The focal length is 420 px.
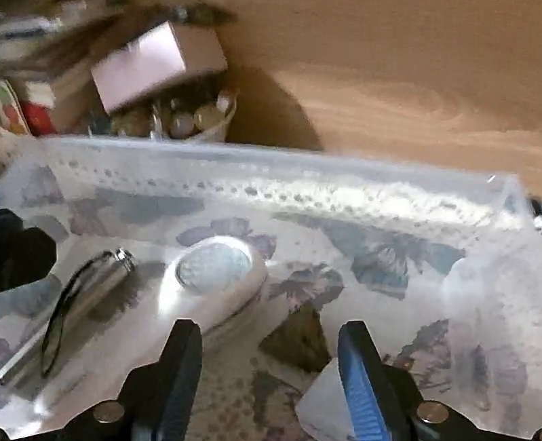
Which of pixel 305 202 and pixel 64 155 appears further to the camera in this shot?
pixel 305 202

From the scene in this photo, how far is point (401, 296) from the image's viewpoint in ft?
0.719

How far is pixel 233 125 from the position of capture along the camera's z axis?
13.68 inches

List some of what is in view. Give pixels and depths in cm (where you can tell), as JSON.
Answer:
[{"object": "wooden shelf", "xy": [481, 66], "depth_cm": 25.2}, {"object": "clear plastic bin", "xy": [278, 172]}]

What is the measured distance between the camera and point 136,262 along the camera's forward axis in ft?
0.777

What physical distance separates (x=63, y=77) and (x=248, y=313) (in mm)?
198

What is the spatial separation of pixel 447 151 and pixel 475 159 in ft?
0.077

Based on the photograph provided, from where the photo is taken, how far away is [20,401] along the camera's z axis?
6.73 inches

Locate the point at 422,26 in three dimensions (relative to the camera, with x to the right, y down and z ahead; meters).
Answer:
(0.102, -0.132, 0.249)

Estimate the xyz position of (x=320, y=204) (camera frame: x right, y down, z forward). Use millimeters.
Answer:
(32, -10, 267)

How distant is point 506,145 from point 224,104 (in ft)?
0.699

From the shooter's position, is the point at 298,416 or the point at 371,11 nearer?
the point at 298,416

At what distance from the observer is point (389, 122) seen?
30.6 cm

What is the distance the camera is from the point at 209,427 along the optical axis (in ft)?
0.550

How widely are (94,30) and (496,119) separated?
11.61 inches

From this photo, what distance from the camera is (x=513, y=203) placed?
0.551 feet

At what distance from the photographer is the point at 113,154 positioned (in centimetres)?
21.8
